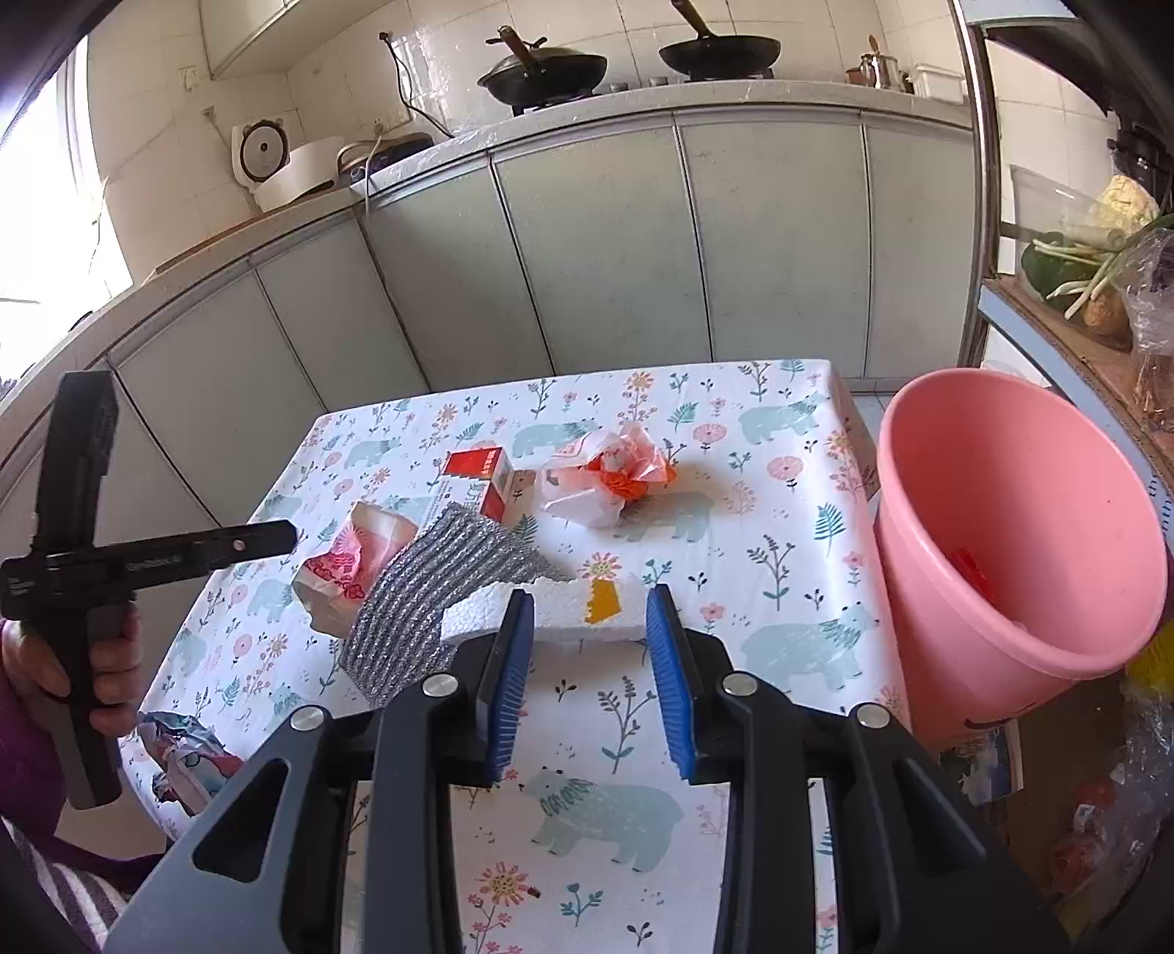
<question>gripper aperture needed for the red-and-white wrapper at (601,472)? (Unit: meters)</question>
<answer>0.048 meters</answer>
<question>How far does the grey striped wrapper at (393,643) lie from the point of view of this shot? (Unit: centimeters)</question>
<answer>20.2 centimeters</answer>
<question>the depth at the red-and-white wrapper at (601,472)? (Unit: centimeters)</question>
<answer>24.9 centimeters</answer>
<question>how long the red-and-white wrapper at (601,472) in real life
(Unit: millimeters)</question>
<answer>71 millimeters</answer>
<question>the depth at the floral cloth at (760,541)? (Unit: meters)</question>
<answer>0.228 meters</answer>
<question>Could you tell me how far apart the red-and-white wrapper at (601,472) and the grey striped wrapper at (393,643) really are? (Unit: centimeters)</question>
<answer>14.4 centimeters</answer>
